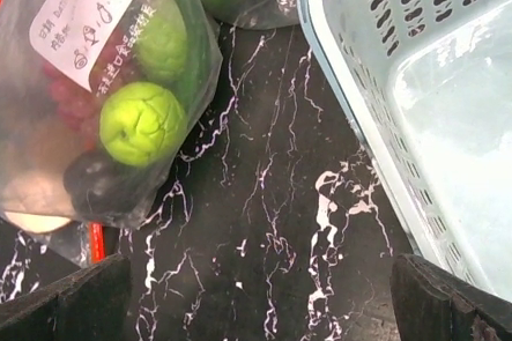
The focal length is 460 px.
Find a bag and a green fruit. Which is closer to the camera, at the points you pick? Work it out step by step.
Bag: at (56, 104), depth ~ 31.4 cm
Green fruit: at (141, 121), depth ~ 34.6 cm
Depths: 31.4 < 34.6
Closer to the camera: bag
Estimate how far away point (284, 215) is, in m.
0.407
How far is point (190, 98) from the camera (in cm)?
37.1
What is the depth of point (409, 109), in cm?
37.1
